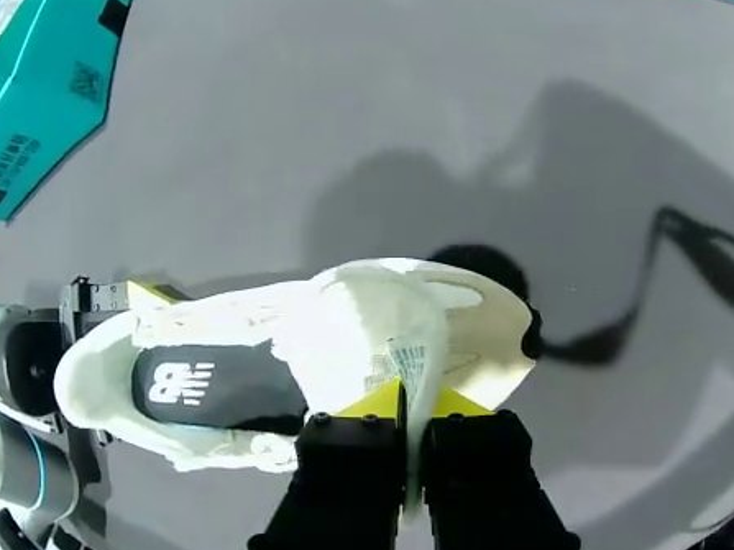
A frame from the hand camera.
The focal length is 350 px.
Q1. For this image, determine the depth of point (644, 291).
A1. about 180 millimeters

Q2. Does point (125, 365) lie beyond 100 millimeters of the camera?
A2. yes

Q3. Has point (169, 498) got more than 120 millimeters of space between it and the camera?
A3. yes

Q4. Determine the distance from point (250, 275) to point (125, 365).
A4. about 121 millimeters

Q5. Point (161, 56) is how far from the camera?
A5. about 259 millimeters

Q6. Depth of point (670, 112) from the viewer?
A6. about 167 millimeters

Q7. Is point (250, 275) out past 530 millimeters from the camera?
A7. no

